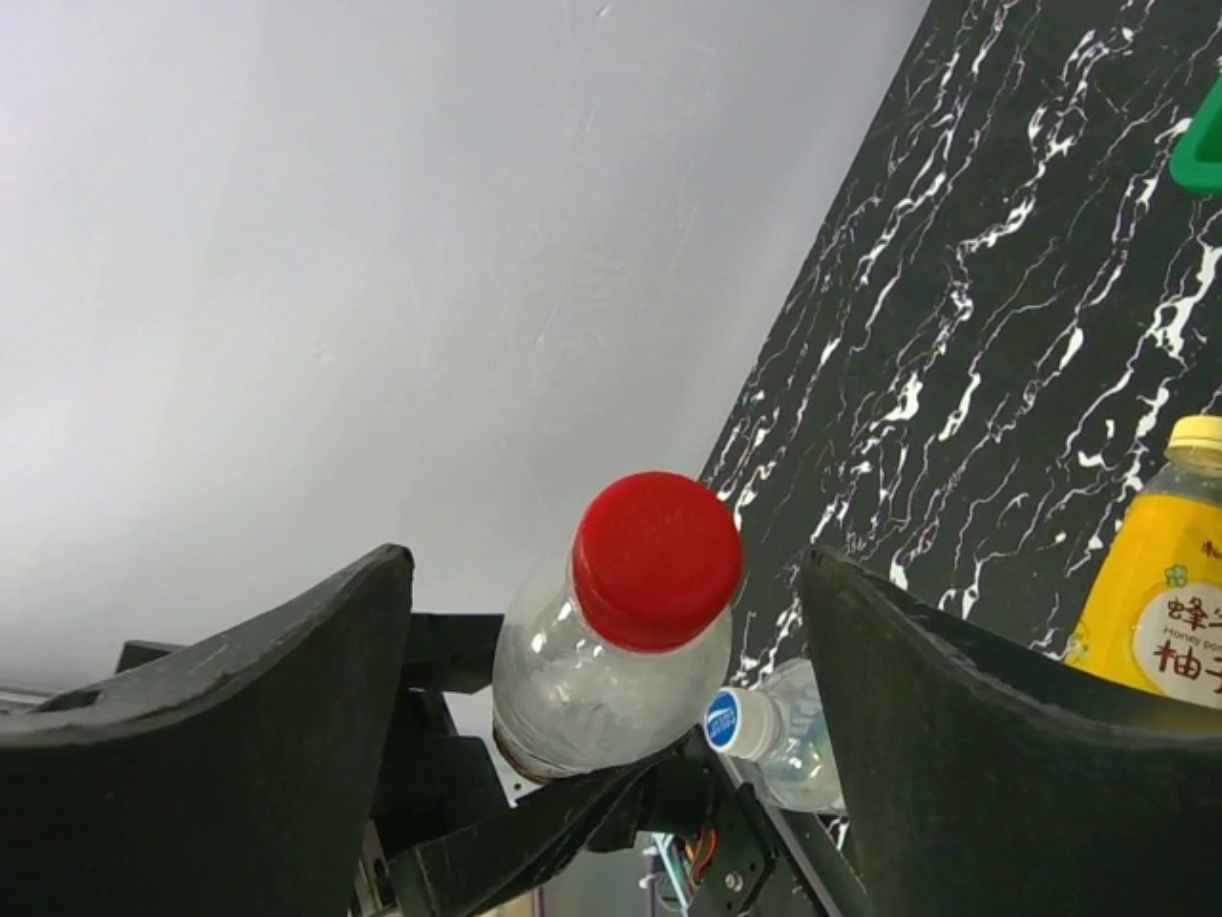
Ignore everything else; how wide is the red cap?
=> 0.033 metres
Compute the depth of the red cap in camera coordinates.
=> 0.136 metres
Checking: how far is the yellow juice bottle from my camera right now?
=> 0.323 metres
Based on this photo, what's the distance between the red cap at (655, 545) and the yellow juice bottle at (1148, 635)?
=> 0.298 metres
